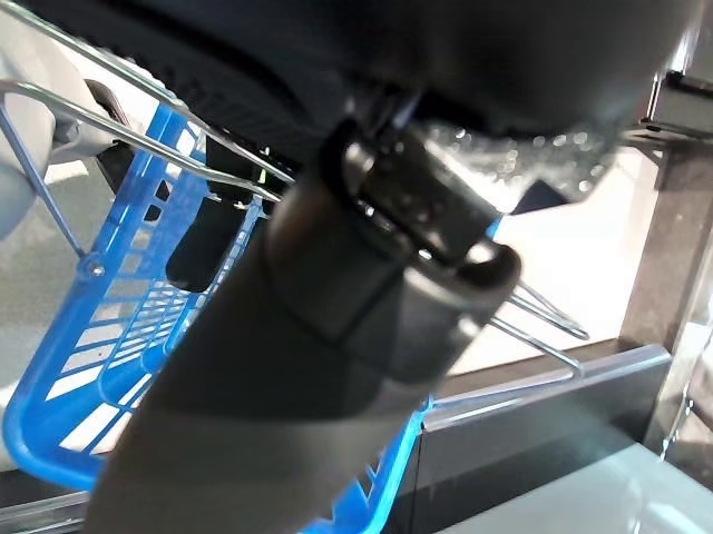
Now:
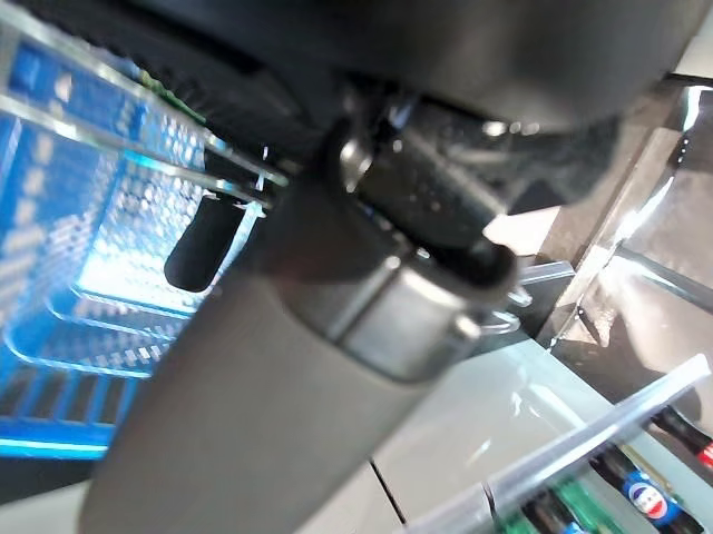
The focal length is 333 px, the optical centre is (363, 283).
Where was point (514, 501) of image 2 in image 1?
out of view
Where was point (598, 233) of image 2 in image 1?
[688, 308]
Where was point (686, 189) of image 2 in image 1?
out of view
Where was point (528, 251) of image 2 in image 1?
[608, 336]
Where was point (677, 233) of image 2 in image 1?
out of view
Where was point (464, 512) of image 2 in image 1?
out of view
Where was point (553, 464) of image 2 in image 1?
out of view
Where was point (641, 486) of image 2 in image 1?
out of view
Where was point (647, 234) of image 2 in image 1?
out of view
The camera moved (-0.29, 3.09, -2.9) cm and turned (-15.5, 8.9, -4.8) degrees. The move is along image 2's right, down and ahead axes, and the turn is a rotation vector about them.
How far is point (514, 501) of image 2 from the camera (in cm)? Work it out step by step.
Same point in image 1: out of view, so can't triangulate
Depth: about 46.6 cm
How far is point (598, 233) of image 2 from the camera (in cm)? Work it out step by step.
Same point in image 1: (688, 308)
Lens distortion: small
With the camera's turn undone = (688, 308) rotated by (15.5, -8.9, 4.8) degrees = (602, 242)
Shift in y = 242 - 233 = 9 px, too small to triangulate
Depth: about 96.8 cm
